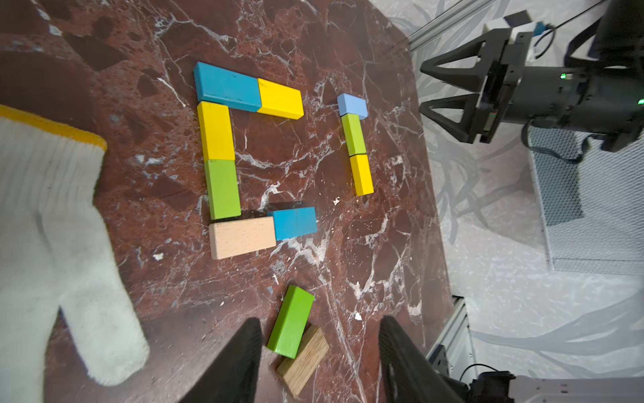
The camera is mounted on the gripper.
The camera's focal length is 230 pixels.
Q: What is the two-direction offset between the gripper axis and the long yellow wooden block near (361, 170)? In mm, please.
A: Right by 65 mm and down by 34 mm
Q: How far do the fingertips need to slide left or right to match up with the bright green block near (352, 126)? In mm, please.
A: Right by 51 mm
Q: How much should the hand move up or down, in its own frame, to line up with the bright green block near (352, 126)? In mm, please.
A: Up by 24 mm
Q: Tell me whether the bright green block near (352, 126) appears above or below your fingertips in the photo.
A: Above
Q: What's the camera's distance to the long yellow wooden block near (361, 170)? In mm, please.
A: Around 360 mm
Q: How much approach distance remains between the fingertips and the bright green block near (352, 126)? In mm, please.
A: Around 307 mm
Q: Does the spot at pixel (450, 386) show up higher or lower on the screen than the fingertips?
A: Lower
